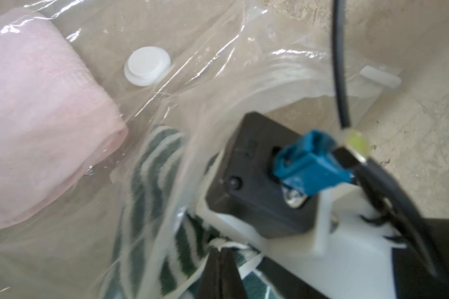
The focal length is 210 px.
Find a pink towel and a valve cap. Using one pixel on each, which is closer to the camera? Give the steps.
Pink towel: pixel (18, 114), depth ≈ 23.1 cm
Valve cap: pixel (146, 66), depth ≈ 26.8 cm
Comparison: 23.1 < 26.8
Answer: pink towel
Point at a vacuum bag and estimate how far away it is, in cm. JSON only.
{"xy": [217, 35], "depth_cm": 28.5}
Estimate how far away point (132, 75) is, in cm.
26.4
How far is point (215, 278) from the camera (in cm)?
7.4
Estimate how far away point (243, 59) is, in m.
0.278
